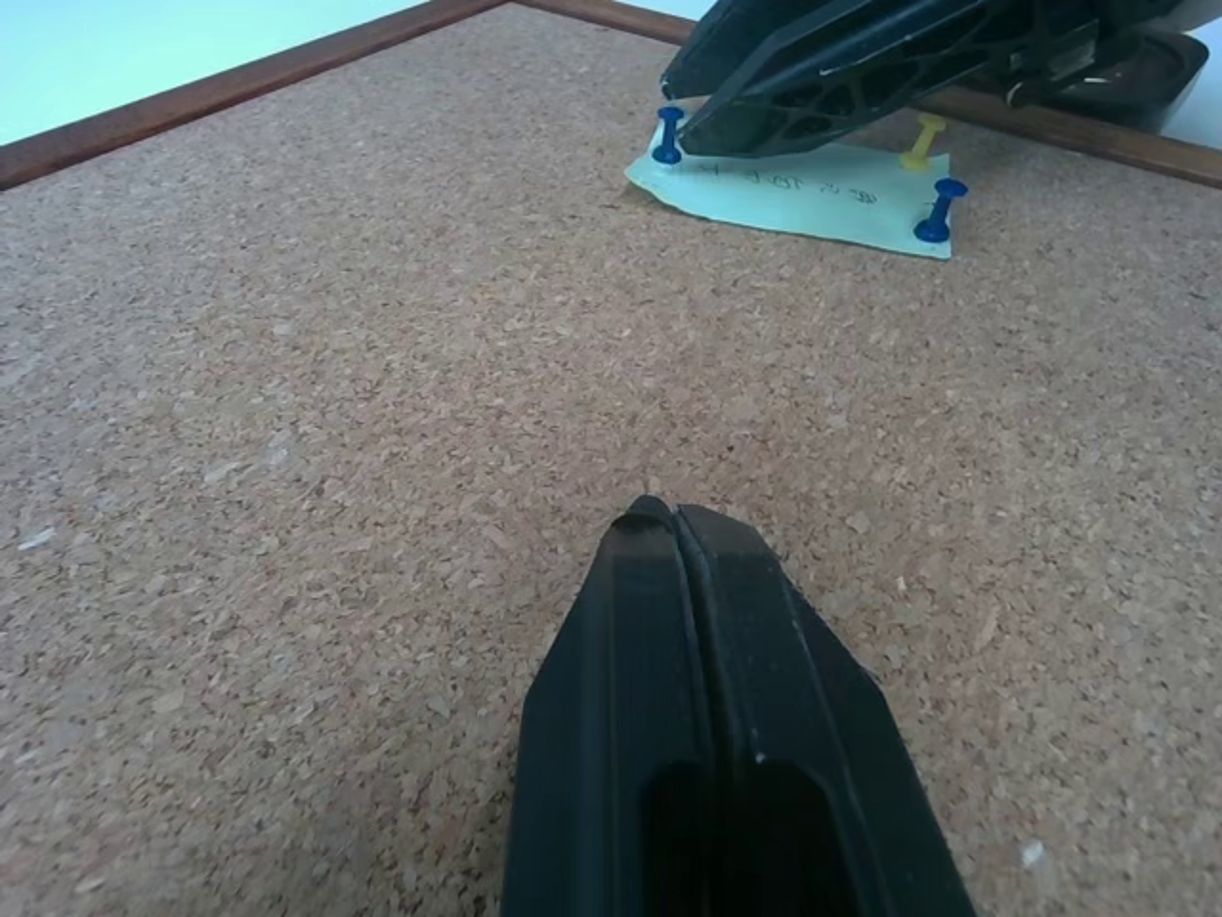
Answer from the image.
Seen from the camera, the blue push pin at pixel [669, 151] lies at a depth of 18.9 centimetres.
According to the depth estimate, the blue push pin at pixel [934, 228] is 16.8 centimetres from the camera.
